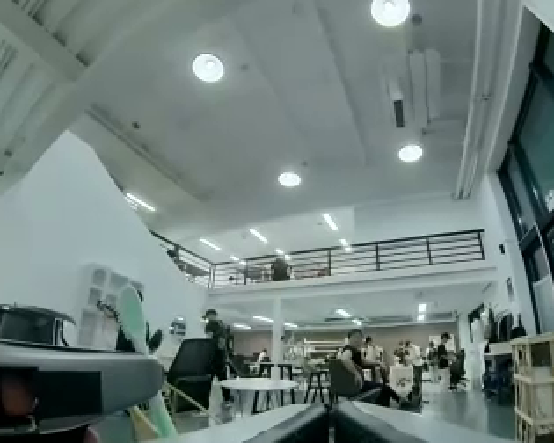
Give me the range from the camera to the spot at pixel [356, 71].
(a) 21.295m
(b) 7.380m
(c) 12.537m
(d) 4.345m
d
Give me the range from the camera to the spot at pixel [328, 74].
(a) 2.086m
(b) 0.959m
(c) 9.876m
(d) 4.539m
d
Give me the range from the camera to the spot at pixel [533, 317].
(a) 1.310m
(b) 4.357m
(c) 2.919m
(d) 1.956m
c
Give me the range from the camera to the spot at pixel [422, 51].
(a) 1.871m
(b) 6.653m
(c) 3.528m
c
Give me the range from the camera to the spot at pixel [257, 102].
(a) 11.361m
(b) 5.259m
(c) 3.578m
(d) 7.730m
b
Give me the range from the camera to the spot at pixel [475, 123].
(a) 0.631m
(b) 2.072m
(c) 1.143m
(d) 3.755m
d
